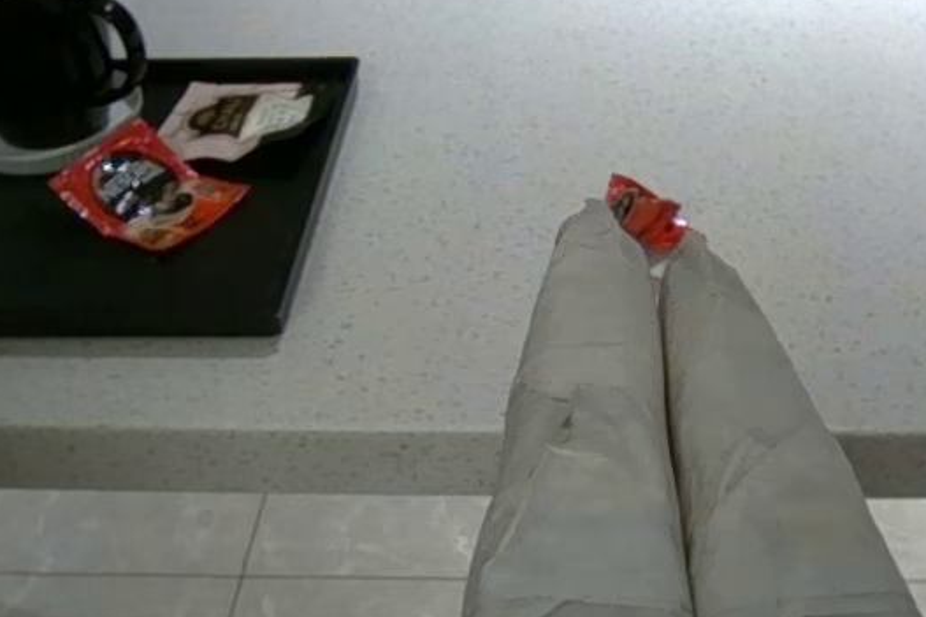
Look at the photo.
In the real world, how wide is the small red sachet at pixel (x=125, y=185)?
~75 mm

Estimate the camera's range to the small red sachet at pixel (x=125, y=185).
~562 mm

